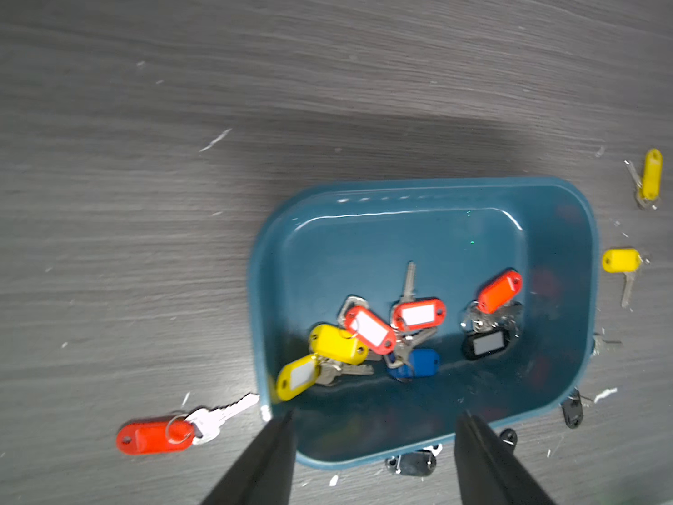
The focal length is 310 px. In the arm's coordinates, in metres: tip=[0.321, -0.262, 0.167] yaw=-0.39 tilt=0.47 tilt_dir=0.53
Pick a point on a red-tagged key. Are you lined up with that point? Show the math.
Red-tagged key: pixel (366, 326)
Going straight down, the gripper lands at: (310, 317)
Gap right in the image ≈ 0.042 m
Gap up in the image ≈ -0.009 m
Image right, in the arm's axes = (cos(yaw), sin(yaw)) = (cos(-0.39), sin(-0.39)) = (0.925, -0.380)
Image up, in the arm's axes = (-sin(yaw), cos(yaw)) = (0.380, 0.925)
Move = gap right × image right + gap up × image up = 0.042 × (0.925, -0.380) + (-0.009) × (0.380, 0.925) = (0.035, -0.024) m
Target = tip + move = (0.321, -0.262) + (0.035, -0.024) = (0.356, -0.286) m
Length of the move = √(0.035² + (-0.024)²) = 0.042 m
Lined up (within 0.02 m)? 0.042 ≥ 0.02, so no
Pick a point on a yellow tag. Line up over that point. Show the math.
Yellow tag: pixel (332, 342)
Going straight down, the gripper lands at: (310, 317)
Gap right in the image ≈ 0.015 m
Gap up in the image ≈ -0.018 m
Image right, in the arm's axes = (cos(yaw), sin(yaw)) = (cos(-0.39), sin(-0.39)) = (0.925, -0.380)
Image up, in the arm's axes = (-sin(yaw), cos(yaw)) = (0.380, 0.925)
Move = gap right × image right + gap up × image up = 0.015 × (0.925, -0.380) + (-0.018) × (0.380, 0.925) = (0.007, -0.022) m
Target = tip + move = (0.321, -0.262) + (0.007, -0.022) = (0.328, -0.284) m
Length of the move = √(0.007² + (-0.022)²) = 0.023 m
Lined up already (within 0.02 m)? 0.023 ≥ 0.02, so no
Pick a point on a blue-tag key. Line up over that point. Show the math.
Blue-tag key: pixel (423, 364)
Going straight down, the gripper lands at: (310, 317)
Gap right in the image ≈ 0.093 m
Gap up in the image ≈ -0.045 m
Image right, in the arm's axes = (cos(yaw), sin(yaw)) = (cos(-0.39), sin(-0.39)) = (0.925, -0.380)
Image up, in the arm's axes = (-sin(yaw), cos(yaw)) = (0.380, 0.925)
Move = gap right × image right + gap up × image up = 0.093 × (0.925, -0.380) + (-0.045) × (0.380, 0.925) = (0.069, -0.077) m
Target = tip + move = (0.321, -0.262) + (0.069, -0.077) = (0.390, -0.339) m
Length of the move = √(0.069² + (-0.077)²) = 0.103 m
Lined up already (within 0.02 m)? 0.103 ≥ 0.02, so no
